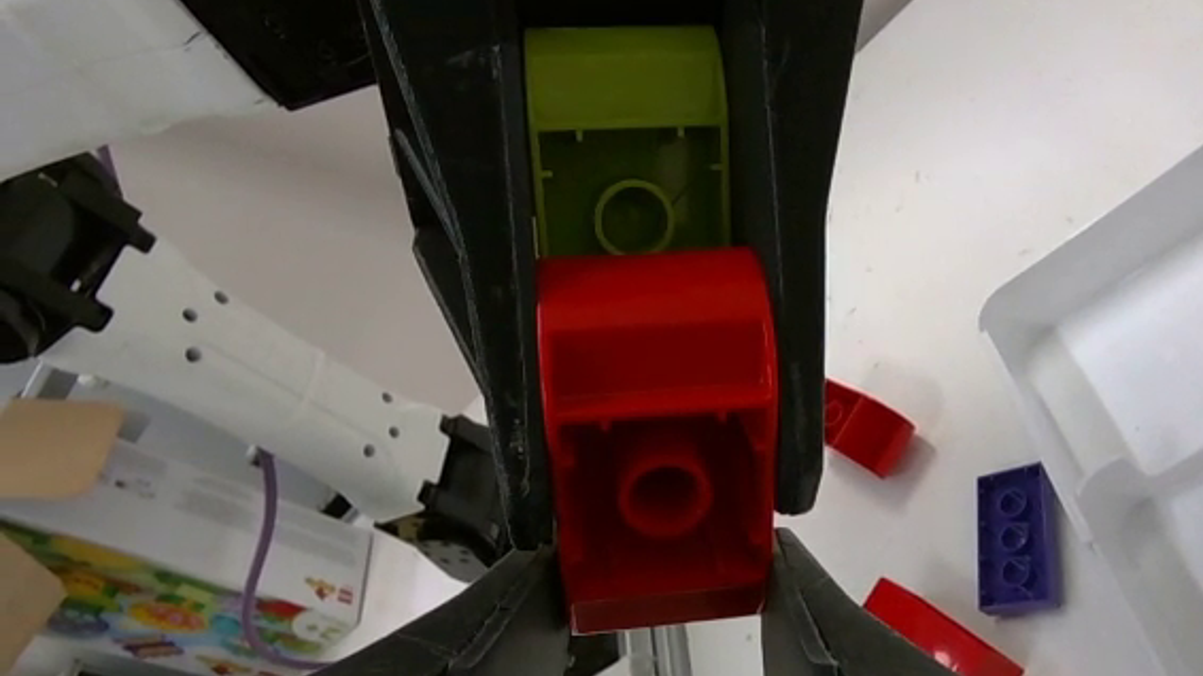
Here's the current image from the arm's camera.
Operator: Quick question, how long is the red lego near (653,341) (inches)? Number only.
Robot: 2
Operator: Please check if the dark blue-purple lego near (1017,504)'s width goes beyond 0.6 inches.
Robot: Yes
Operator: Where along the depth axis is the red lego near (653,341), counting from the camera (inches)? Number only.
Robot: 4
